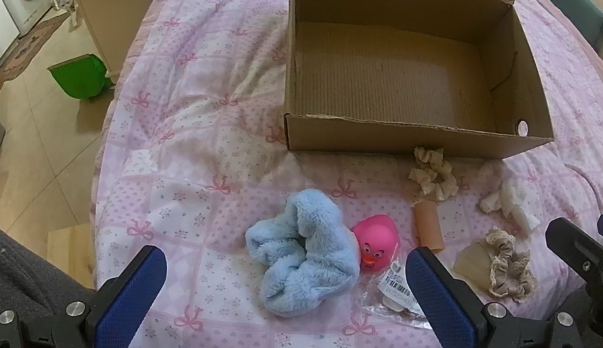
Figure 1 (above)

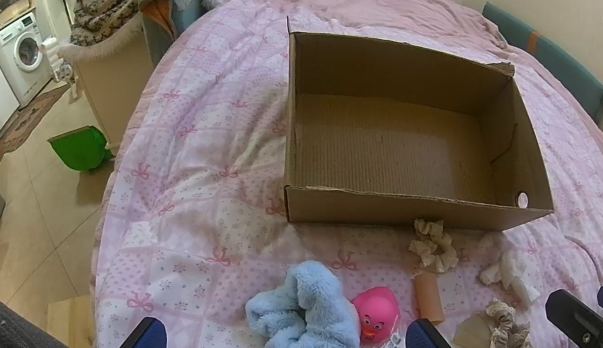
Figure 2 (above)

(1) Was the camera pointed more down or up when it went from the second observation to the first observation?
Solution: Down.
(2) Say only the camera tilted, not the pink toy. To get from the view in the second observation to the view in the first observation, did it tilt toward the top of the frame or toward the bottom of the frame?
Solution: Toward the bottom of the frame.
